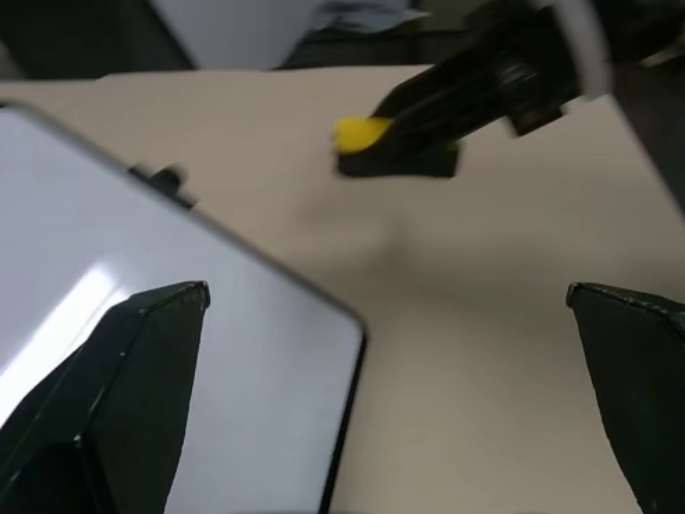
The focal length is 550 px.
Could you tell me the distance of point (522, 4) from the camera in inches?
9.44

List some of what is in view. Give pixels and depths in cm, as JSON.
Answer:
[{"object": "eraser", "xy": [359, 134], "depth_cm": 29.4}]

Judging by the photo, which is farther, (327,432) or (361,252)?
(361,252)

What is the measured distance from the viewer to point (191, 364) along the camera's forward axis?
9.6cm

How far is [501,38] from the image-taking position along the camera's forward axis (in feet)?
0.807

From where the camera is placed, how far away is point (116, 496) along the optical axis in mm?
64

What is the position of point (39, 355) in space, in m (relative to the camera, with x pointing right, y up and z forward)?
(-0.102, -0.033, 0.184)

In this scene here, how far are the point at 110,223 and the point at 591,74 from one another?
21.7 centimetres

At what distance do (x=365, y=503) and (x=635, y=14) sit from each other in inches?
9.15

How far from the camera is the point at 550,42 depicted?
23.9 cm

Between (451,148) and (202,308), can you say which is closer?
(202,308)

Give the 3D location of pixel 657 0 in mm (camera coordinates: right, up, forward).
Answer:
(132, 108, 226)

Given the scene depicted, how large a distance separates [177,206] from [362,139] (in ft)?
0.339

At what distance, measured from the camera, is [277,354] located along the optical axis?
0.772 feet

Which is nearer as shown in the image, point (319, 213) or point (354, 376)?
point (354, 376)

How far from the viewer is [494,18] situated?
252mm

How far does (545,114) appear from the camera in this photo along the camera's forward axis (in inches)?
10.15

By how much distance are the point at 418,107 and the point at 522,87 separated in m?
0.052
